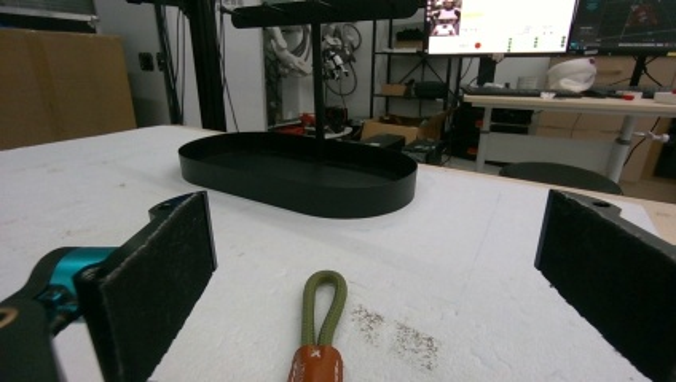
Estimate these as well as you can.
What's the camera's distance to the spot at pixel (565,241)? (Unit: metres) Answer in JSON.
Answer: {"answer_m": 0.082}
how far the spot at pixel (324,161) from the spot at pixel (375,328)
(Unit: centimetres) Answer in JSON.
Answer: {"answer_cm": 29.9}
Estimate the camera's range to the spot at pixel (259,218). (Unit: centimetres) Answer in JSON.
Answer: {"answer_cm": 31.0}
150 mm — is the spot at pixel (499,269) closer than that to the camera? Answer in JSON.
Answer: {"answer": false}
